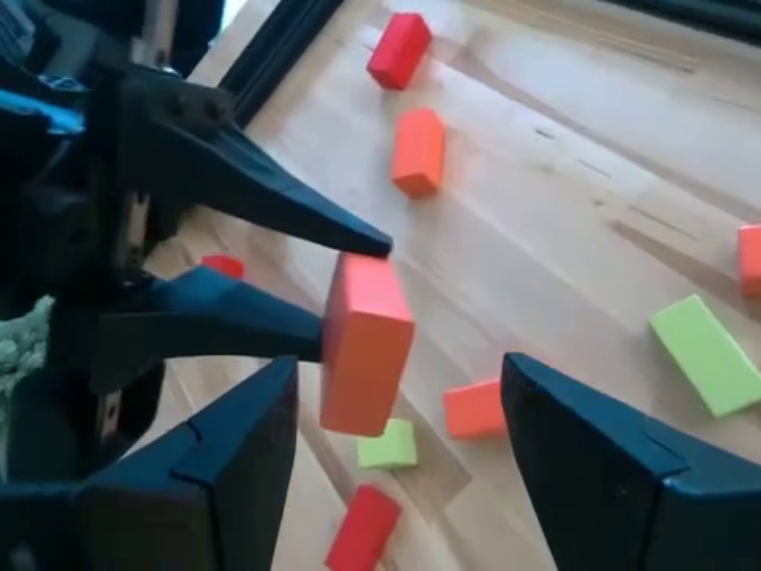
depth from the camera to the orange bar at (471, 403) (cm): 32.1
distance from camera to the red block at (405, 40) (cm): 46.2
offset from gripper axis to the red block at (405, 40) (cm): 3.0 to the right, 10.1 up
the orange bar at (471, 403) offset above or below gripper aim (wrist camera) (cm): 12.4 down
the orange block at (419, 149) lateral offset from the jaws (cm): 3.7 to the right
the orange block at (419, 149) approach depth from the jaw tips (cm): 32.5
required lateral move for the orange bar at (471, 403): right
